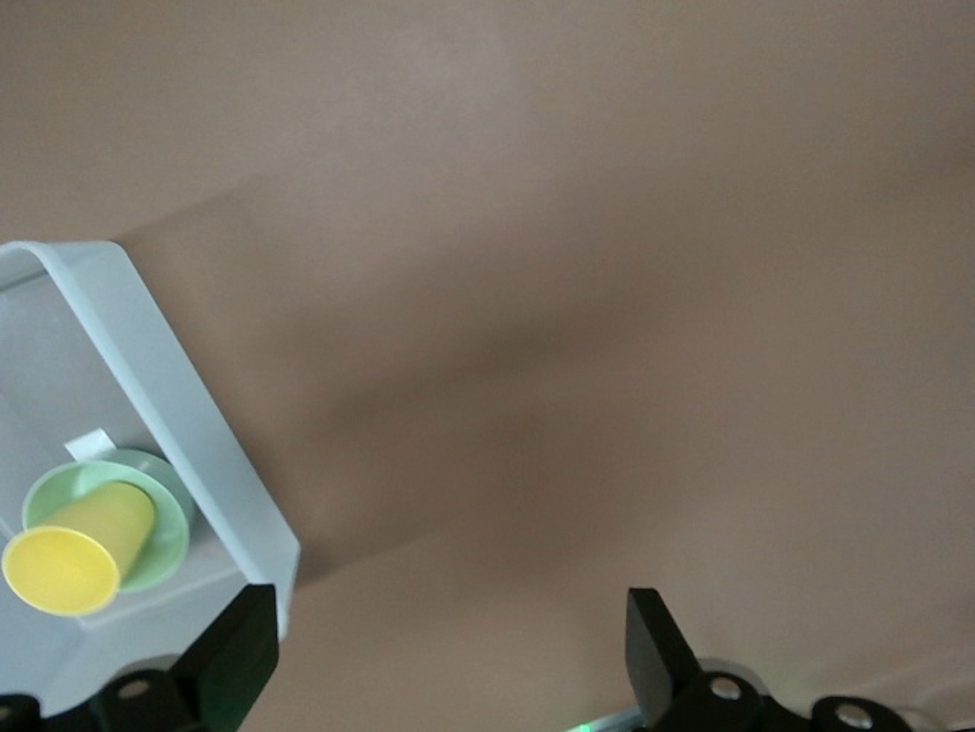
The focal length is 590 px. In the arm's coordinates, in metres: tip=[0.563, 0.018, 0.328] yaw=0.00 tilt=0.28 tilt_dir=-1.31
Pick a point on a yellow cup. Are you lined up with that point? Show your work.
Yellow cup: pixel (78, 552)
Going straight down, the gripper lands at: (448, 305)
Offset right in the image ~ -0.270 m
Offset up in the image ~ -0.147 m
Image right, in the arm's axes = (cos(yaw), sin(yaw)) = (cos(0.00), sin(0.00)) = (1.000, 0.000)
Image up, in the arm's axes = (-sin(yaw), cos(yaw)) = (0.000, 1.000)
Move = offset right * image right + offset up * image up = -0.270 * (1.000, 0.000) + (-0.147) * (0.000, 1.000) = (-0.270, -0.147) m
Goal = tip + move = (0.563, 0.018) + (-0.270, -0.147) = (0.293, -0.129) m
Distance to move = sqrt((-0.270)**2 + (-0.147)**2) = 0.307 m
Lined up (within 0.02 m)? 0.307 >= 0.02, so no
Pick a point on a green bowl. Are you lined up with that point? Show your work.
Green bowl: pixel (169, 543)
Going straight down, the gripper lands at: (448, 305)
Offset right in the image ~ -0.243 m
Offset up in the image ~ -0.189 m
Image right, in the arm's axes = (cos(yaw), sin(yaw)) = (cos(0.00), sin(0.00)) = (1.000, 0.000)
Image up, in the arm's axes = (-sin(yaw), cos(yaw)) = (0.000, 1.000)
Move = offset right * image right + offset up * image up = -0.243 * (1.000, 0.000) + (-0.189) * (0.000, 1.000) = (-0.243, -0.189) m
Goal = tip + move = (0.563, 0.018) + (-0.243, -0.189) = (0.320, -0.171) m
Distance to move = sqrt((-0.243)**2 + (-0.189)**2) = 0.308 m
Lined up (within 0.02 m)? 0.308 >= 0.02, so no
